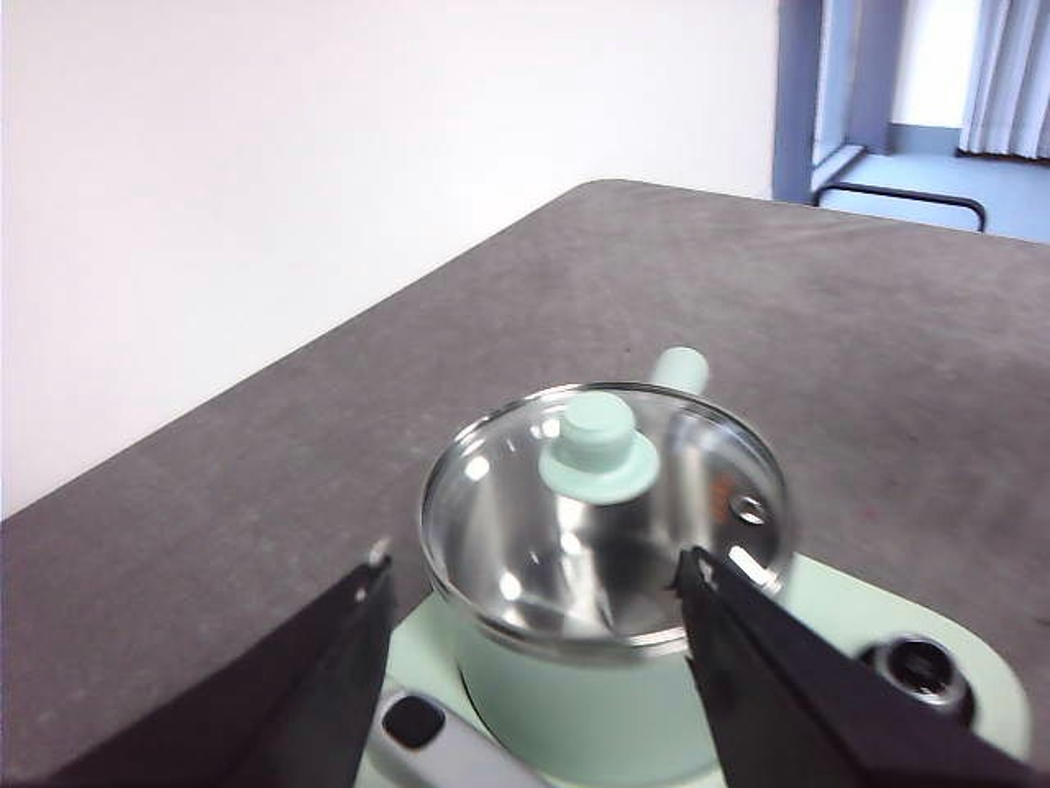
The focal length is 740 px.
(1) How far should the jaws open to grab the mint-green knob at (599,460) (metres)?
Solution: Around 0.043 m, I'd say.
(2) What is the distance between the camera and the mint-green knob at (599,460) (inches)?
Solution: Close to 11.7 in.
